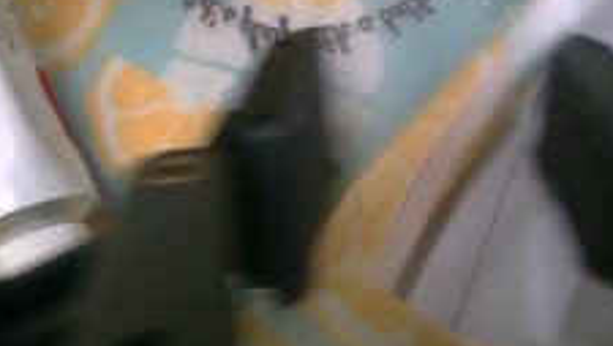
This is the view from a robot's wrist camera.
(1) What's the distance to point <1, 246> from the camera position?
Solution: 9.5 cm.
(2) Could you estimate how far point <527, 260> is from the camera?
Solution: 9.8 cm.
(3) please estimate depth for point <505, 1>
Solution: 10.8 cm.
(4) Say the depth of point <295, 216>.
Solution: 8.1 cm.
(5) What is the distance between the camera and point <371, 159>?
Solution: 10.6 cm.
(6) i need the depth for point <301, 273>
Solution: 8.5 cm.
